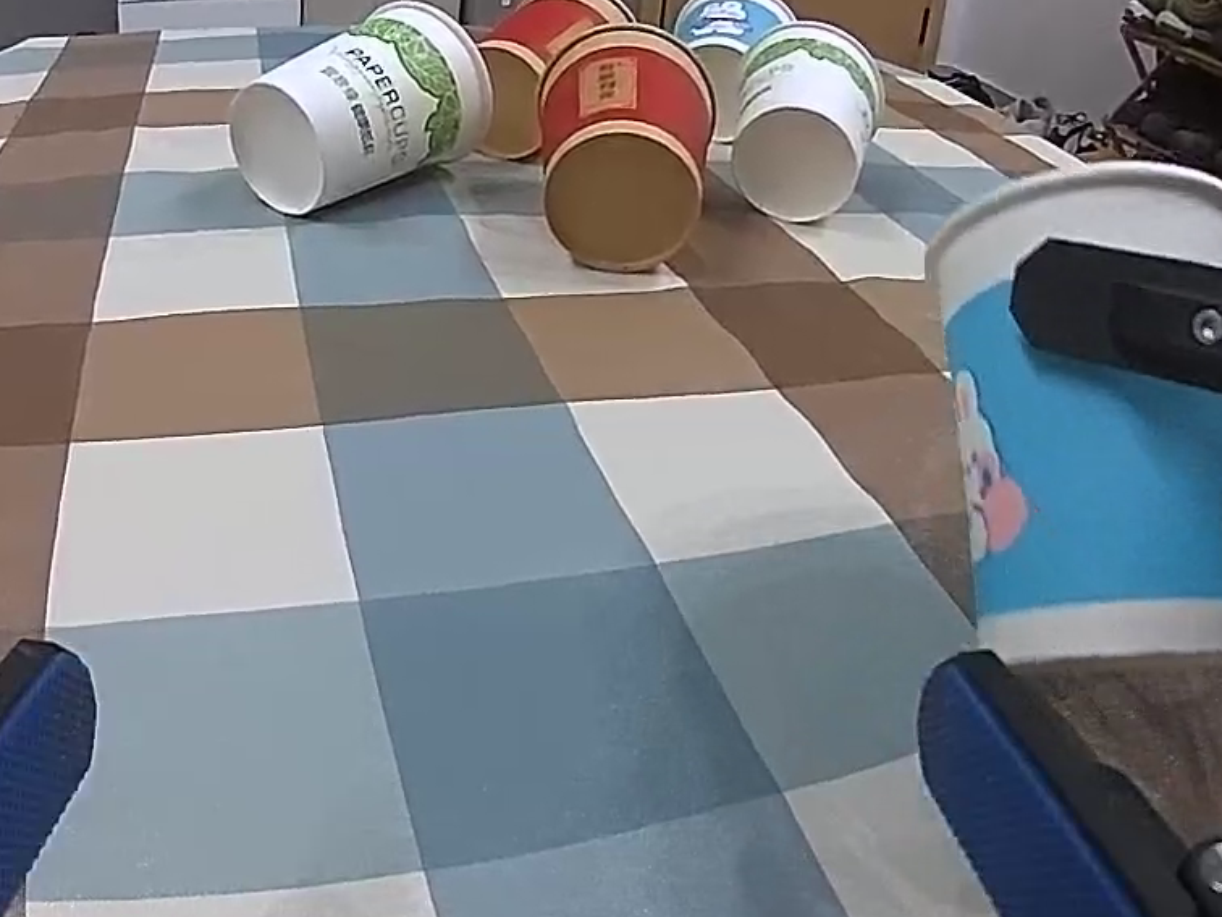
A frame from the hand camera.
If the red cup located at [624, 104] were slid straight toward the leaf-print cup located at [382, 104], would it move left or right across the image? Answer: Left
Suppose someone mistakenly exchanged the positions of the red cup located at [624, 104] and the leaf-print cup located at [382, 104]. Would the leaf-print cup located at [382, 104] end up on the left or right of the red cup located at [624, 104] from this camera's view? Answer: Right
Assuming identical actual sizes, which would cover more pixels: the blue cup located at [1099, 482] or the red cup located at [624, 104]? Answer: The blue cup
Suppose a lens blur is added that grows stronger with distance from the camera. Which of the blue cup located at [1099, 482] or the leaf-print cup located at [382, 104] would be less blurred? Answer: The blue cup
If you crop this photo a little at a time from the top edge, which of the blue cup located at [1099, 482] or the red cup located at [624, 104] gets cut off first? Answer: The red cup
